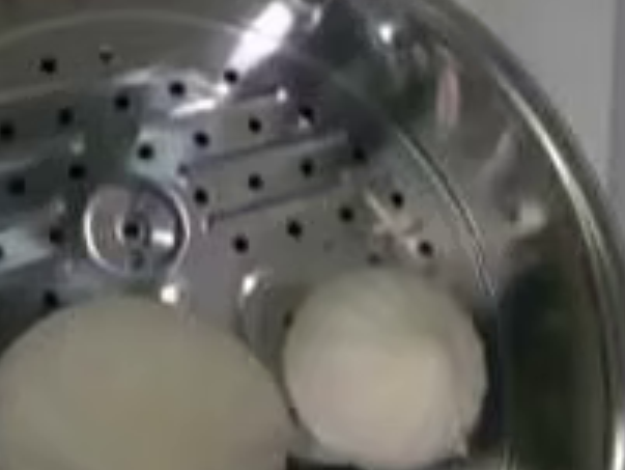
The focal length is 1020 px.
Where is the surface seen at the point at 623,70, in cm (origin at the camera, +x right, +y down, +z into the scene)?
(19.1, -10.5, 70.7)

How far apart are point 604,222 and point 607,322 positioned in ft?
0.11

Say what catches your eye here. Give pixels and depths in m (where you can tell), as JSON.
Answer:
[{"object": "perforated floor", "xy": [17, 219], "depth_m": 0.375}, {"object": "held bun", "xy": [129, 446]}]

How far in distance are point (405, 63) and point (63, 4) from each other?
134 mm

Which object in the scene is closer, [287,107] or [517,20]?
[287,107]

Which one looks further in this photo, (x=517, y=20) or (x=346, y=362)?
(x=517, y=20)

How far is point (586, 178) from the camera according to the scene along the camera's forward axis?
0.38 meters

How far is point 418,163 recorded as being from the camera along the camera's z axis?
441 mm

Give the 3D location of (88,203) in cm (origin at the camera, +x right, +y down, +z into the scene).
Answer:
(-8.7, -1.2, 38.8)

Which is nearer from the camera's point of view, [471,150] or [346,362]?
[346,362]

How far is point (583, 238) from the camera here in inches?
14.80

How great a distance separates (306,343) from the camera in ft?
1.26

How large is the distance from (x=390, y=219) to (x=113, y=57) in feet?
0.43

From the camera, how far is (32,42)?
0.39 m

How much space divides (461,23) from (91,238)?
0.510 ft

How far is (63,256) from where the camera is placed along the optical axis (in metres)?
0.38

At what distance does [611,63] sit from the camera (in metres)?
0.71

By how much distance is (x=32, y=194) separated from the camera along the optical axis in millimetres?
380
